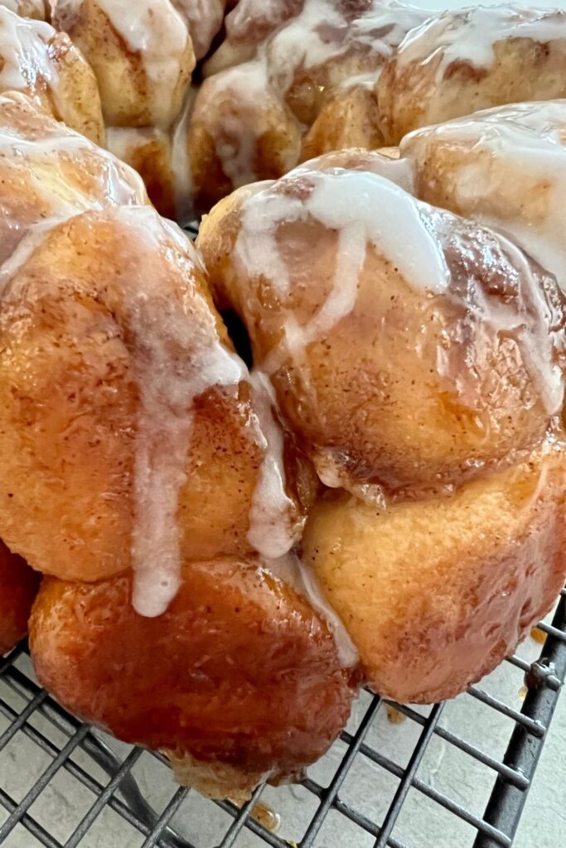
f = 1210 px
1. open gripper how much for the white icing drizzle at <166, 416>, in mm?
14 mm
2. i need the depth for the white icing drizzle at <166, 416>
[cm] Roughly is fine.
17 cm
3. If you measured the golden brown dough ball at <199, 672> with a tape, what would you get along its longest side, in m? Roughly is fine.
0.05 m
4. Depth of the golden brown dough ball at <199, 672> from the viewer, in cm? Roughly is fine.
18 cm
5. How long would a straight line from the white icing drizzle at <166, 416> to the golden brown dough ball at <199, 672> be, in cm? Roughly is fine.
4 cm
